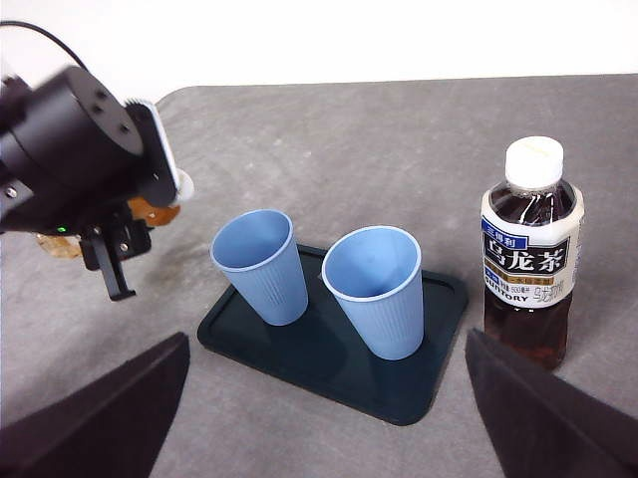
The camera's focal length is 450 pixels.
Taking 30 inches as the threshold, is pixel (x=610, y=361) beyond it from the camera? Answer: No.
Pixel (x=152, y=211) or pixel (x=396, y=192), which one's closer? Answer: Pixel (x=152, y=211) is nearer the lens.
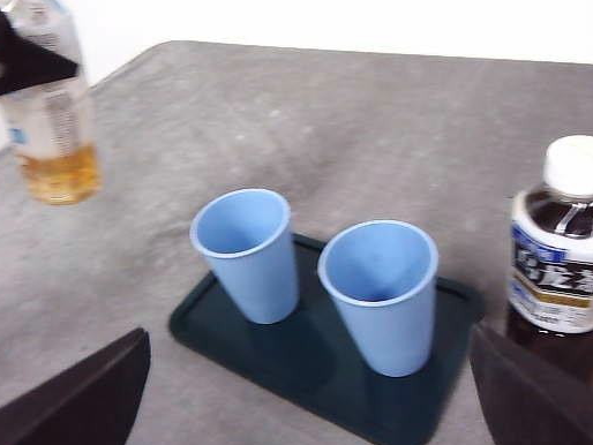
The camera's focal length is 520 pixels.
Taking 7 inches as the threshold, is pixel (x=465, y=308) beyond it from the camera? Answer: Yes.
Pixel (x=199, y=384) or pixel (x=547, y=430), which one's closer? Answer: Pixel (x=547, y=430) is nearer the lens.
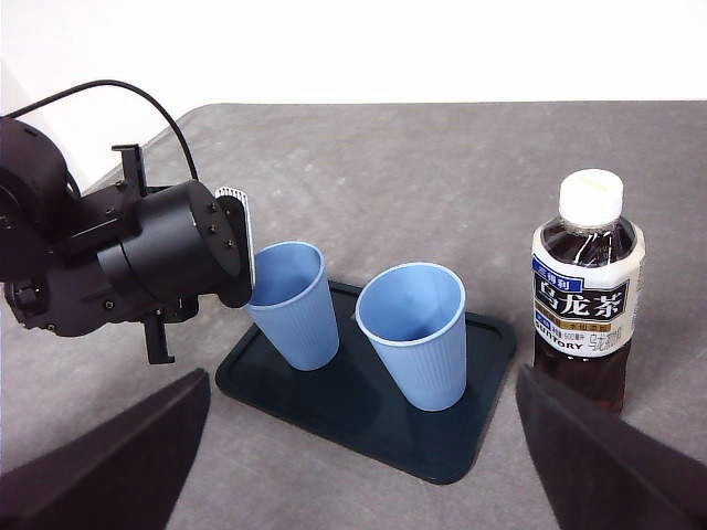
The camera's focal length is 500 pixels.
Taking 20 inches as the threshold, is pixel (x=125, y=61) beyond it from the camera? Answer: Yes.
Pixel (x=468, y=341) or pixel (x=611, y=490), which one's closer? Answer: Pixel (x=611, y=490) is nearer the lens.
